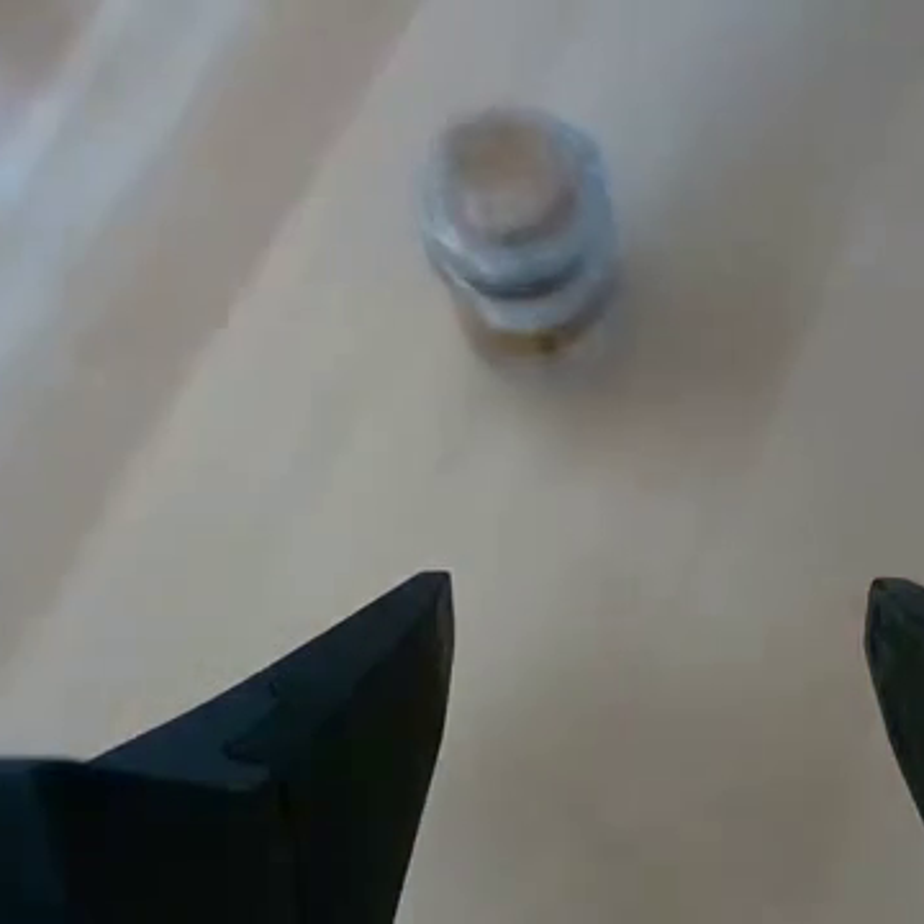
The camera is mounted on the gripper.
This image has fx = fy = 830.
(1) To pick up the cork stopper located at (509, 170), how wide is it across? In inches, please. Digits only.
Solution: 1.0
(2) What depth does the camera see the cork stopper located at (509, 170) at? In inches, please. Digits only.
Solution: 6.2
